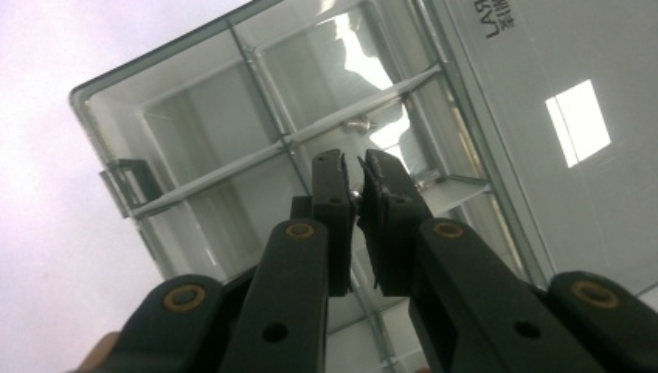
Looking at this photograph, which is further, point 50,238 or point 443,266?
point 50,238

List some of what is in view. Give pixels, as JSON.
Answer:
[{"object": "screw", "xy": [353, 195]}]

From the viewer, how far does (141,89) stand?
0.16 metres

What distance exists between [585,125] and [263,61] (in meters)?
0.16

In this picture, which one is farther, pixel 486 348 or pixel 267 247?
pixel 267 247

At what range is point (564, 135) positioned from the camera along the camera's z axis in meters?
0.16

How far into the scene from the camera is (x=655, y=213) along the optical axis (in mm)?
168

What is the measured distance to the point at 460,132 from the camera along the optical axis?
0.539 ft

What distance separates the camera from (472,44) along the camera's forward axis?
0.15 m

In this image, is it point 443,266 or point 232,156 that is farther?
point 232,156

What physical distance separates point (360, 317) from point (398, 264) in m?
0.10

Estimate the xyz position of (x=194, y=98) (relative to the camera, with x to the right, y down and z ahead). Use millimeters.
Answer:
(-64, -42, 161)

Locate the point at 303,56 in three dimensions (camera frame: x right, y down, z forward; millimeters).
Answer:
(-12, -61, 159)

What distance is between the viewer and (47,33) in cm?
15.8

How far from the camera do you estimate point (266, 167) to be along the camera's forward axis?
165 mm

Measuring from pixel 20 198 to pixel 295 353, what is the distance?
19.3 cm

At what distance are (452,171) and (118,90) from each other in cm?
16.6

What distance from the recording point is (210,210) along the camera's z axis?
0.17m
